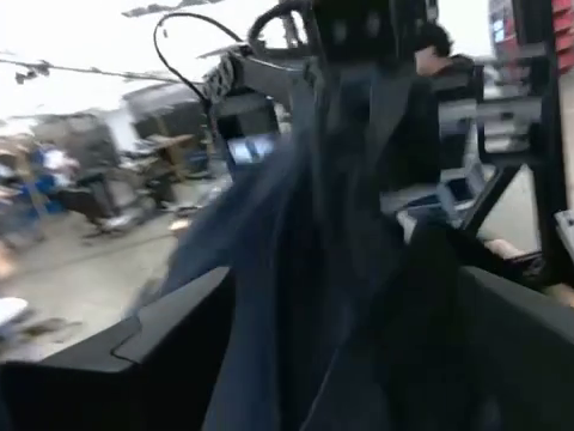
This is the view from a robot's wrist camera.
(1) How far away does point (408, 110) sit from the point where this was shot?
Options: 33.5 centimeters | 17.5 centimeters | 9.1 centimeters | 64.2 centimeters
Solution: 17.5 centimeters
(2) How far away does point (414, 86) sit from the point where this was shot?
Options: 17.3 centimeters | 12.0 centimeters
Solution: 17.3 centimeters
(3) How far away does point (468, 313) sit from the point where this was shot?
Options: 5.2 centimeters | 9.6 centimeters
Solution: 9.6 centimeters
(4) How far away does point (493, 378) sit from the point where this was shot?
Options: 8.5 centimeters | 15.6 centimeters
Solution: 8.5 centimeters
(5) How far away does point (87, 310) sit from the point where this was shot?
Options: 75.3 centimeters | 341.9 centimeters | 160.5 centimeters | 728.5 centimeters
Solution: 341.9 centimeters
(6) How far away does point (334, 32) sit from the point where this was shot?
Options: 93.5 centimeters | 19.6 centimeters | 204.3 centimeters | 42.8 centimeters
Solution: 19.6 centimeters
